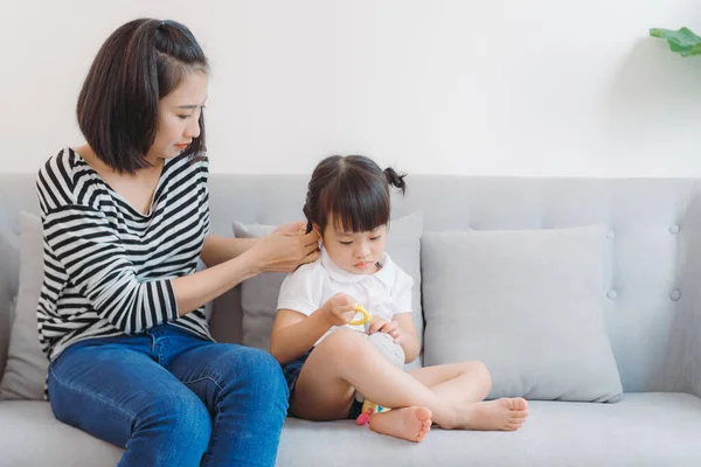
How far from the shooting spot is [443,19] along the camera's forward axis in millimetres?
2355

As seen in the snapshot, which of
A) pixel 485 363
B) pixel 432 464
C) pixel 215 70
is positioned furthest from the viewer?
pixel 215 70

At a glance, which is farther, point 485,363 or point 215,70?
point 215,70

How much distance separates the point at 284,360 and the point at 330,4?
1.11 m

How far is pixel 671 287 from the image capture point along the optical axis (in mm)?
2082

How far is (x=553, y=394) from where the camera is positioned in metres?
1.91

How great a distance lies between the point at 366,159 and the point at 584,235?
24.6 inches

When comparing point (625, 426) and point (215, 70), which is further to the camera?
point (215, 70)

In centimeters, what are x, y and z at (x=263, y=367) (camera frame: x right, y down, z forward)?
(-16, 24, 150)

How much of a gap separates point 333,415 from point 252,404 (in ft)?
0.99

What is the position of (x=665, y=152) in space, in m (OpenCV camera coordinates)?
(0.94, -0.24, 2.44)

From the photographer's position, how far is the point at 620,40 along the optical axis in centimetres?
239

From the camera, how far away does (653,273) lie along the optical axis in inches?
82.1

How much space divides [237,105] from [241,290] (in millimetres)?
605

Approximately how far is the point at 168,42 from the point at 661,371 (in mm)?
1423

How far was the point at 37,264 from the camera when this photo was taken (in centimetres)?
192

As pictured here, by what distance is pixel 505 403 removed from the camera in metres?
1.61

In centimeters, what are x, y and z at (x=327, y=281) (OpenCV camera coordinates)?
(-5, 10, 177)

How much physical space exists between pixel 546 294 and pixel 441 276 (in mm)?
254

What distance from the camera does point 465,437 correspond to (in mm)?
1564

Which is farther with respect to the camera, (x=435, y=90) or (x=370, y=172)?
(x=435, y=90)

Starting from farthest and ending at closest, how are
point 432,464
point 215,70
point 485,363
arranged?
point 215,70 > point 485,363 > point 432,464

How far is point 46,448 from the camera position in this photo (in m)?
1.51
